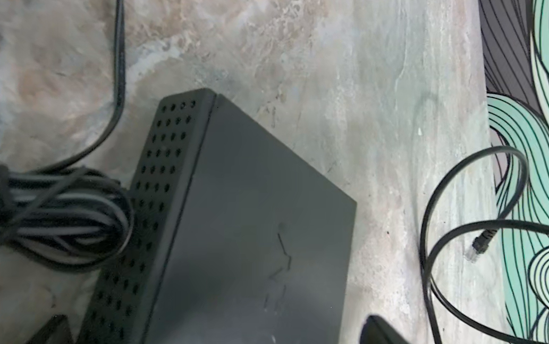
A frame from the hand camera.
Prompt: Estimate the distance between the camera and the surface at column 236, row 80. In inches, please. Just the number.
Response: 5.9

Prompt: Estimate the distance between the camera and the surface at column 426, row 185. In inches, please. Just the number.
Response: 13.8

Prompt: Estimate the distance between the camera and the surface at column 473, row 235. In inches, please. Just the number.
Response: 18.7

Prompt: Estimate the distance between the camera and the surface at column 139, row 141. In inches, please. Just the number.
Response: 4.4

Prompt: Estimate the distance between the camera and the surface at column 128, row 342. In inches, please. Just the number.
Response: 3.3

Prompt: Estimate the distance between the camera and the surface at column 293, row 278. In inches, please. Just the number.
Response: 5.3

